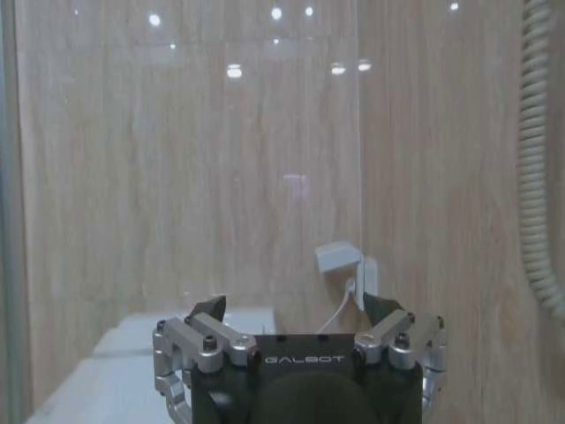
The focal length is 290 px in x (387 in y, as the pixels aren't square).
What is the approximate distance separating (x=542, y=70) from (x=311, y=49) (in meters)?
0.694

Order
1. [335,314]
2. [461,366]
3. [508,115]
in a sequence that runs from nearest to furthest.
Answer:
[508,115] < [461,366] < [335,314]

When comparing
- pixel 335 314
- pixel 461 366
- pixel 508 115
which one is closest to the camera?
pixel 508 115

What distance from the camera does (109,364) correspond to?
52.7cm

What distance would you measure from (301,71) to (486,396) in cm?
74.1

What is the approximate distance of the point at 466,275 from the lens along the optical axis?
331mm

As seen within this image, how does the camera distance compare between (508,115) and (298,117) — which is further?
(298,117)

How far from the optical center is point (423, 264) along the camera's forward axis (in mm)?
441

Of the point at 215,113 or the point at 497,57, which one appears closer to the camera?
the point at 497,57

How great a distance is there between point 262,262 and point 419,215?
47.2 cm

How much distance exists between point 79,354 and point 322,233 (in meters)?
0.729

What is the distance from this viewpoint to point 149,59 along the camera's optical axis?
872 millimetres

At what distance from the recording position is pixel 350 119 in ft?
2.723

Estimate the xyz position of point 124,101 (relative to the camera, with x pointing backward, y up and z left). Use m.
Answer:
(-0.864, 0.259, 0.483)

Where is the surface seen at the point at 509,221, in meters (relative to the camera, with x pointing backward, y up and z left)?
(-0.265, -0.004, -0.210)

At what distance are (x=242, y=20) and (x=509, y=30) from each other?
0.760m

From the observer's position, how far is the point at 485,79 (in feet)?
0.980

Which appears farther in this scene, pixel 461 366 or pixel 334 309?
pixel 334 309

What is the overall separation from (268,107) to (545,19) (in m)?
0.682

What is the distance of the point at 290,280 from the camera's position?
812mm

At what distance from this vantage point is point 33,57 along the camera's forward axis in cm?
87.2

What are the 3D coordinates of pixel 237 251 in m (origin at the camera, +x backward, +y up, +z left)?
(-0.825, -0.077, 0.134)

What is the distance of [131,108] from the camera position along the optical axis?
0.862 m
